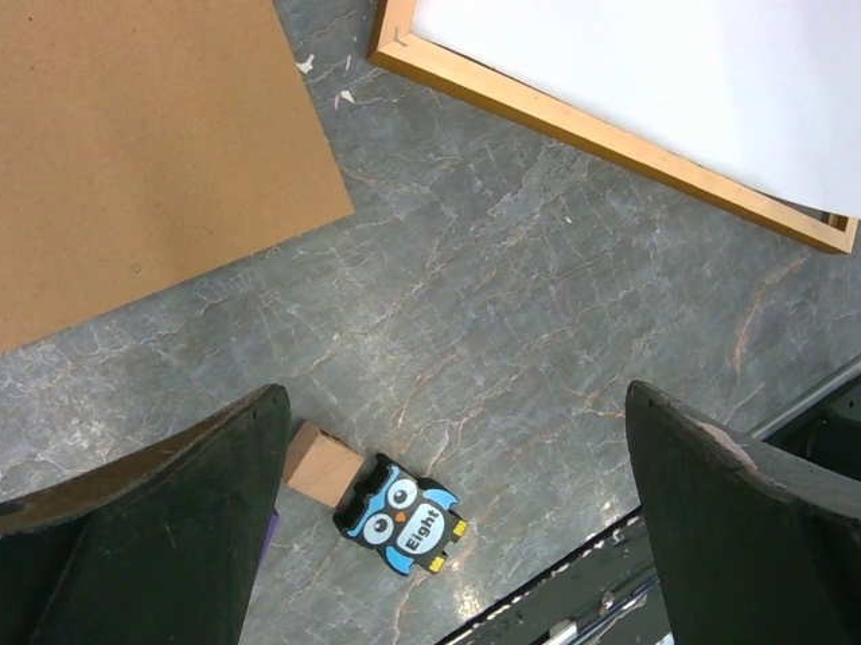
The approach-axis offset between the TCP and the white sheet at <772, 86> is 14in.
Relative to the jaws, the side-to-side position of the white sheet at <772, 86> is 10in to the right.
